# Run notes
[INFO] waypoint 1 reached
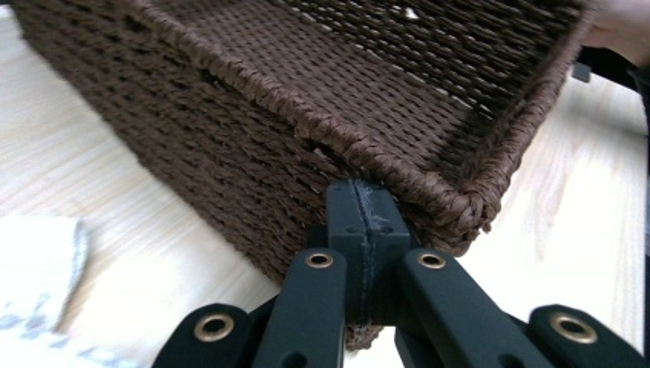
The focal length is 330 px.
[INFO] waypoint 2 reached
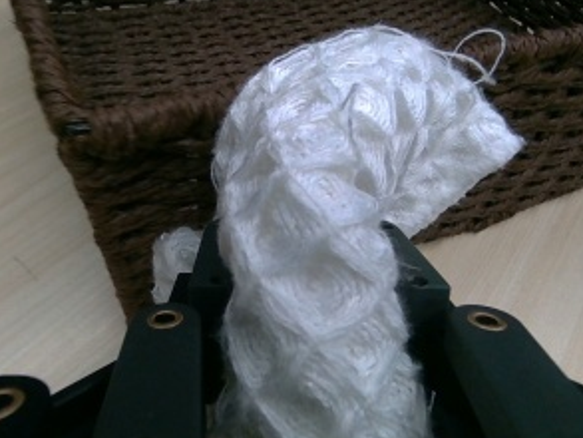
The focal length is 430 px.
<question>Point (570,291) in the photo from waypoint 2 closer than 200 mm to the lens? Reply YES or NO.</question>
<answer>NO</answer>
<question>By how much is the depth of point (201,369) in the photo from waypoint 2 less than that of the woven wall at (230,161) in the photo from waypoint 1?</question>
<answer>101 mm</answer>
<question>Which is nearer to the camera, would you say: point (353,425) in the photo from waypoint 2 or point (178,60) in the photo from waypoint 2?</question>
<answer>Point (353,425) in the photo from waypoint 2</answer>
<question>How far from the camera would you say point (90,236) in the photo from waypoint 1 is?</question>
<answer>194 mm</answer>
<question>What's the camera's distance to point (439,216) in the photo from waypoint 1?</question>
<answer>89 mm</answer>
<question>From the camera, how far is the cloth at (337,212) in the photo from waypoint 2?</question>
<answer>70 mm</answer>
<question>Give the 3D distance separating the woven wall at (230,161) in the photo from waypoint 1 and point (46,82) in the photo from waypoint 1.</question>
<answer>222 mm</answer>
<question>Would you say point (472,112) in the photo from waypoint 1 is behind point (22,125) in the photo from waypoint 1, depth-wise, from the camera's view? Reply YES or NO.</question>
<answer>YES</answer>
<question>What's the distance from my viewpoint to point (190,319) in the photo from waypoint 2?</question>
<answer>70 mm</answer>
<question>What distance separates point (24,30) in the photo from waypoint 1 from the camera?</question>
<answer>265 mm</answer>
